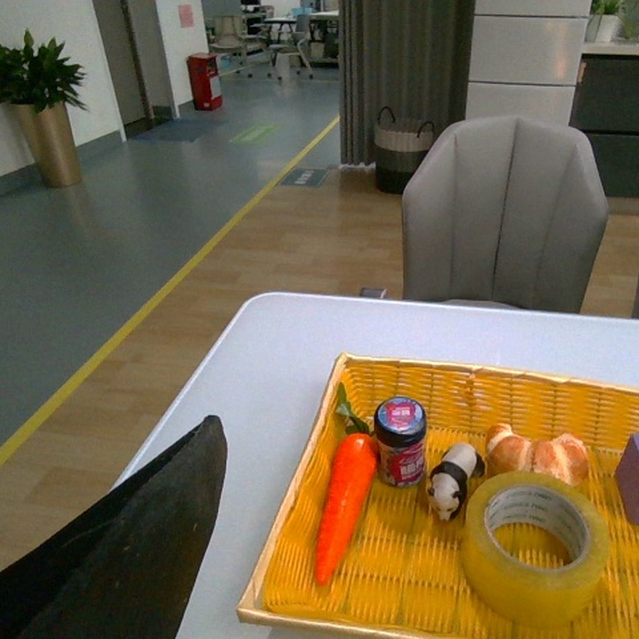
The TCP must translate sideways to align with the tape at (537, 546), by 12.4 cm to the right.
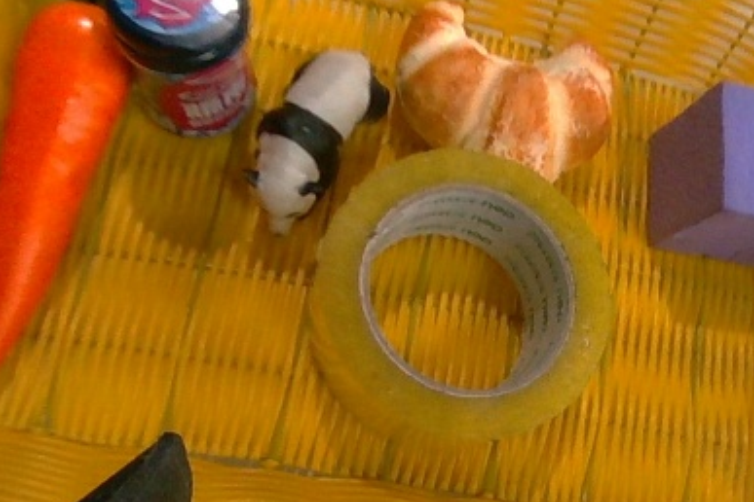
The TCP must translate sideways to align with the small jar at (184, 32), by 8.5 cm to the left.
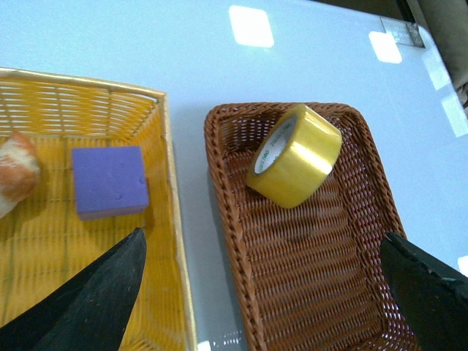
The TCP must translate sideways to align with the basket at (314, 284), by 9.6 cm to the right.
